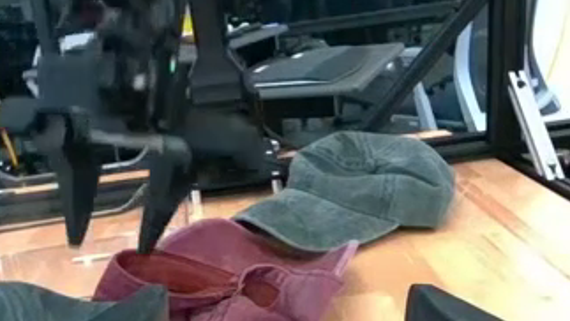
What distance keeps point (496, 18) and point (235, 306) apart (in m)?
0.537

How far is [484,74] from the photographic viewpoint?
815 mm

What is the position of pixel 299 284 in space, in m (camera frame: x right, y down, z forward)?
(0.010, 0.098, 0.443)

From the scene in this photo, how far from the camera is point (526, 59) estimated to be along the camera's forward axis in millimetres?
787

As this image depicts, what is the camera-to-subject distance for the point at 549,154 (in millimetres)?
745

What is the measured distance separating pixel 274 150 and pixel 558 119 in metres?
0.429

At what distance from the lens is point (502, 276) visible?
0.497 metres

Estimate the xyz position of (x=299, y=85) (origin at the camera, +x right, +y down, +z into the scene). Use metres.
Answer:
(0.026, -0.150, 1.184)

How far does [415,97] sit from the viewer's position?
33.07 inches

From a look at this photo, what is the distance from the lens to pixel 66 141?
380mm

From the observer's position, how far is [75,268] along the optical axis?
554mm

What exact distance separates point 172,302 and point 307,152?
28.3cm

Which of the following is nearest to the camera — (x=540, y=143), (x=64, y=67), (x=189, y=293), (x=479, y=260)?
(x=64, y=67)

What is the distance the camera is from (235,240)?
52.7 centimetres

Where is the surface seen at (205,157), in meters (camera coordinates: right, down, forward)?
(-0.055, -0.001, 0.389)

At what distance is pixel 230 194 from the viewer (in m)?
0.774

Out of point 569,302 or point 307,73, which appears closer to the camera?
point 569,302

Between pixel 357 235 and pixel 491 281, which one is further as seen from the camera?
pixel 357 235

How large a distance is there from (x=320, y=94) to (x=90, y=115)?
2.746ft

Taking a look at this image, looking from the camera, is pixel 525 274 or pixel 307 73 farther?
pixel 307 73

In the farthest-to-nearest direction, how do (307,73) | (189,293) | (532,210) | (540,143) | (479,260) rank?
1. (307,73)
2. (540,143)
3. (532,210)
4. (479,260)
5. (189,293)

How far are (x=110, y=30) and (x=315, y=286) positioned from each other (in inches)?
9.33

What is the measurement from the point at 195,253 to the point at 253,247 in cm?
6.1
